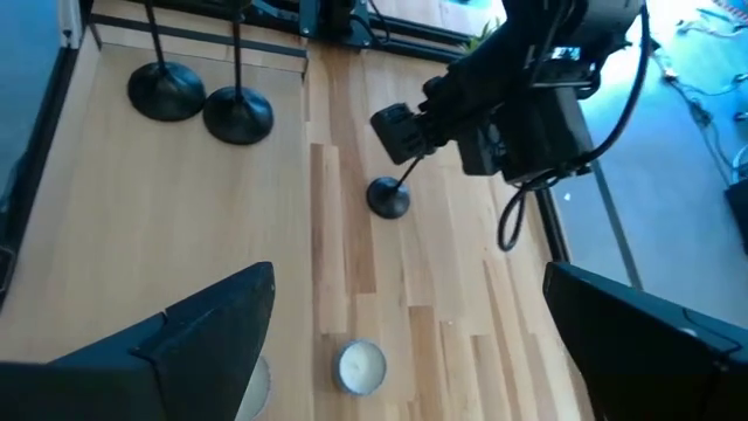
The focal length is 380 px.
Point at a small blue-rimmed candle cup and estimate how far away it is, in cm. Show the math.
Pixel: (359, 361)
Edges: (360, 339), (360, 395)
Apparent size = 395 − 339 = 56 px
Real size ≈ 6.2 cm
Depth = focal length × real size / apparent size = 380 × 6.2 / 56 = 42.1 cm
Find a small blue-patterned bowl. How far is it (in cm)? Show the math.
Pixel: (348, 387)
Edges: (360, 339), (360, 395)
Apparent size = 395 − 339 = 56 px
Real size ≈ 6.2 cm
Depth = focal length × real size / apparent size = 380 × 6.2 / 56 = 42.1 cm
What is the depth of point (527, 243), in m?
0.64
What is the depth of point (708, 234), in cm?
225.0
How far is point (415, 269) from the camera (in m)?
0.56
